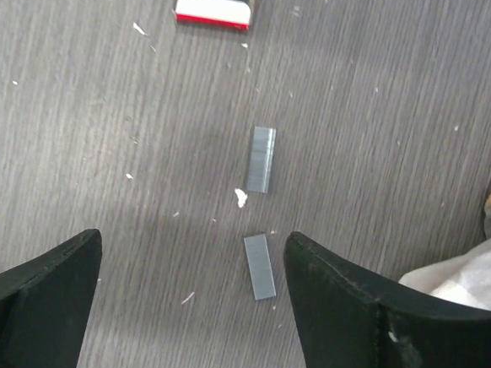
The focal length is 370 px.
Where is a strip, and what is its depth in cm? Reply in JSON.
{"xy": [255, 242], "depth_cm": 20.1}
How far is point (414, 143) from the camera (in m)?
0.208
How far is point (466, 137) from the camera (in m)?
0.210
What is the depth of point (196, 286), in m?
0.209
